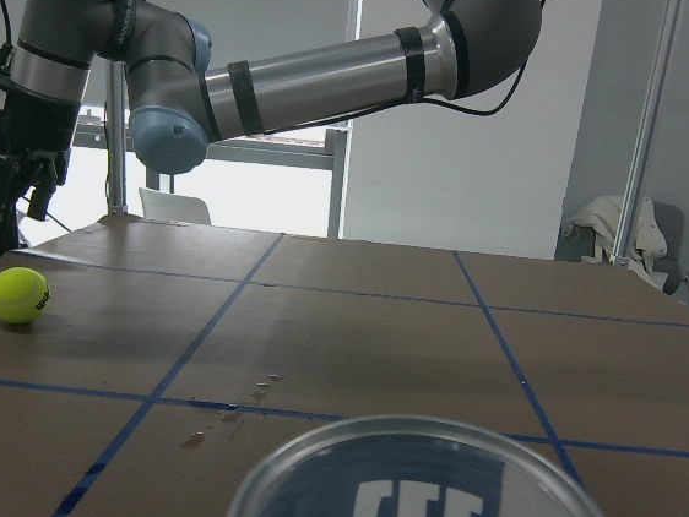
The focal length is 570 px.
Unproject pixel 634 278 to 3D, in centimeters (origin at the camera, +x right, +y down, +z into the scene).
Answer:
(63.5, 4.4, 122.7)

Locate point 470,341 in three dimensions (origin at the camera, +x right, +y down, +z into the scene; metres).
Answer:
(0.175, 0.115, 0.785)

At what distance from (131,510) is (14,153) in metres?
0.416

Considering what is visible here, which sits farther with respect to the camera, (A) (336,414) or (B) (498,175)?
(B) (498,175)

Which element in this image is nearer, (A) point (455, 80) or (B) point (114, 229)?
(A) point (455, 80)

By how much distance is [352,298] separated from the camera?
36.18 inches

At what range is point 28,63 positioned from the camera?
60.1 cm

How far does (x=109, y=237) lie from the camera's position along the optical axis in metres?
1.143

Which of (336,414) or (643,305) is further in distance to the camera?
(643,305)

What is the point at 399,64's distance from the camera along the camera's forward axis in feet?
1.964

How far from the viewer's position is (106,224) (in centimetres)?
122.8

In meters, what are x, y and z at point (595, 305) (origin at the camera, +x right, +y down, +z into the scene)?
(0.450, 0.085, 1.007)

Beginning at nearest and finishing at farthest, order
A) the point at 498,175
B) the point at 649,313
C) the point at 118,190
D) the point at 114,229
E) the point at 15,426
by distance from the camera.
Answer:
1. the point at 15,426
2. the point at 649,313
3. the point at 114,229
4. the point at 118,190
5. the point at 498,175

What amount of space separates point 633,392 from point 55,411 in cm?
63.3

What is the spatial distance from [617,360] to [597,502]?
346 mm

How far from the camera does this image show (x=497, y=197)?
95.97 inches

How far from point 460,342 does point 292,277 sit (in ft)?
1.123

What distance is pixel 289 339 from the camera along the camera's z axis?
73.3cm

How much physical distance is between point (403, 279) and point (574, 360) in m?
0.368

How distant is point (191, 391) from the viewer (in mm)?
587

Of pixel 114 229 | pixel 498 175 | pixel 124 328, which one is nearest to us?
pixel 124 328

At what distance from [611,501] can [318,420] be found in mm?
268

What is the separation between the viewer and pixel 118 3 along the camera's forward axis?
61.6 centimetres
